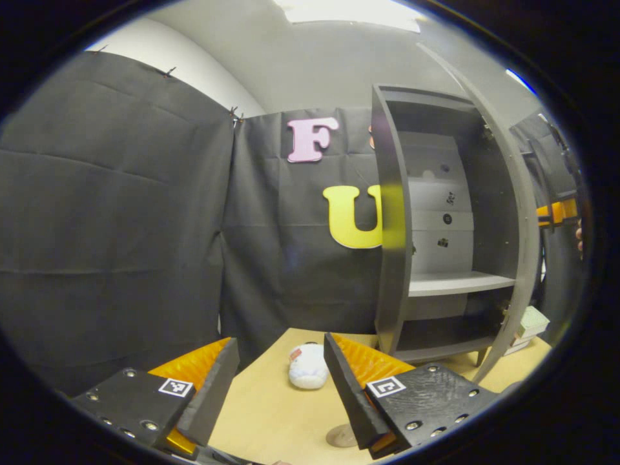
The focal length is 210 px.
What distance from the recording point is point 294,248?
0.955 metres

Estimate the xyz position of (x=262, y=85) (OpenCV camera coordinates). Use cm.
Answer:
(-52.7, -220.5, 200.9)

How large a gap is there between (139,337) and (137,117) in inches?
39.05

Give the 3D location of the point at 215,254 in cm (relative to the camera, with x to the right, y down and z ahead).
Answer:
(-48.3, 13.1, 97.4)

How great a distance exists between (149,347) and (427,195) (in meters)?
1.273

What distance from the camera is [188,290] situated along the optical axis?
76.6 cm

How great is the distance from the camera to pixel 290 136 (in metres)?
1.080

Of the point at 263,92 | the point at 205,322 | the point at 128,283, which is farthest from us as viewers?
the point at 263,92

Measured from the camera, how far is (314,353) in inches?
19.74

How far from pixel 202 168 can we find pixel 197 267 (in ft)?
1.838

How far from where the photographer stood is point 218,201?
1.010 metres

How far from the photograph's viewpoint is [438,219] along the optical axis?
2.196 ft

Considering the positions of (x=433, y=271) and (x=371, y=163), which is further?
(x=371, y=163)

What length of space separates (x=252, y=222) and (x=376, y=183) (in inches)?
25.81

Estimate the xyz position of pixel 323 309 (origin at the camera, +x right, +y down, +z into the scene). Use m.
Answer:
(0.070, 0.401, 0.899)

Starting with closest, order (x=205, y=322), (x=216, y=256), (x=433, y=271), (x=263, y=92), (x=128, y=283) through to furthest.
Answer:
(x=128, y=283) → (x=433, y=271) → (x=205, y=322) → (x=216, y=256) → (x=263, y=92)

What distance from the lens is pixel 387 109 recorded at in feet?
1.445

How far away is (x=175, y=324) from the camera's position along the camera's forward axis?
2.154ft

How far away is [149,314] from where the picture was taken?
0.545 meters

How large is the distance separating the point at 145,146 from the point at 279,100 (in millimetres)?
2580

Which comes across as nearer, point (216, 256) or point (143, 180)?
point (143, 180)

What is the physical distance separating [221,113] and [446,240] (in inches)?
56.29

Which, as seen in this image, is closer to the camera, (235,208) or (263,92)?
(235,208)
